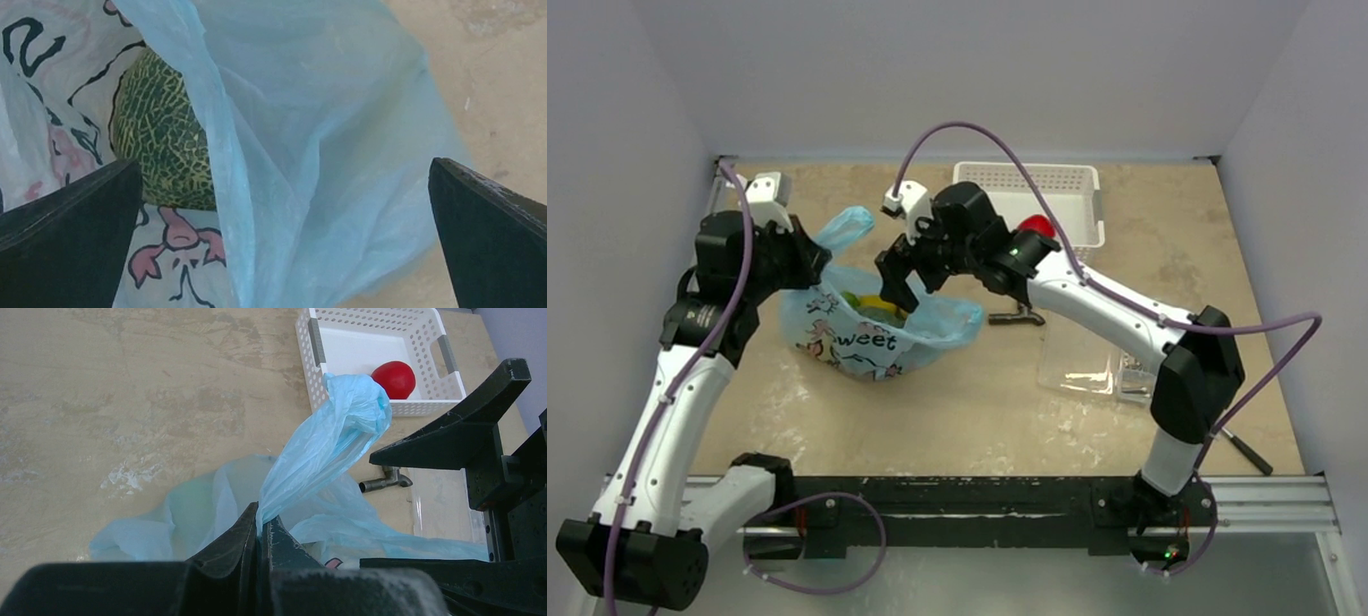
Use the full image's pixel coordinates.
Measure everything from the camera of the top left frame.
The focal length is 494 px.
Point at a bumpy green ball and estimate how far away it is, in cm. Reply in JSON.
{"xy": [156, 130], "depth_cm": 25.8}
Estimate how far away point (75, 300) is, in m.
0.101
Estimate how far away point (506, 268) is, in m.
0.096
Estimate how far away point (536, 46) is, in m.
0.349
